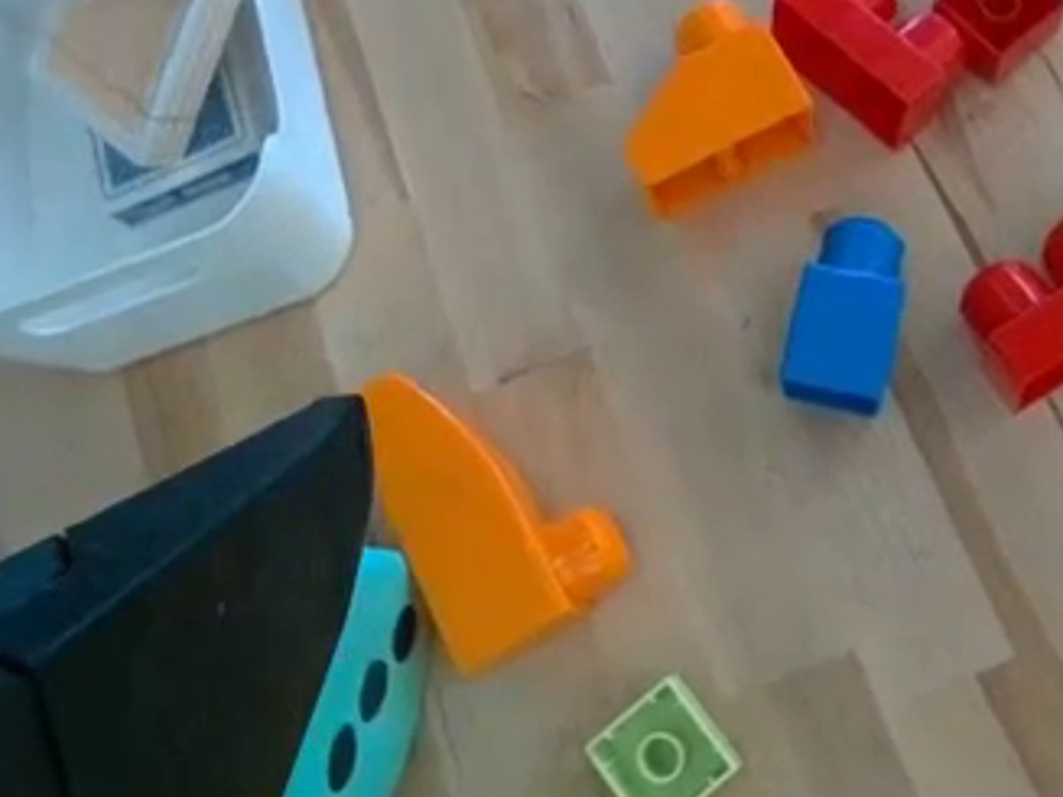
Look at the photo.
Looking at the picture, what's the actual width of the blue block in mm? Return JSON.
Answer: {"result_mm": 32}
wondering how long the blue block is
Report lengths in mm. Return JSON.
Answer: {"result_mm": 63}
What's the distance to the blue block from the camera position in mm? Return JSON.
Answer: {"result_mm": 325}
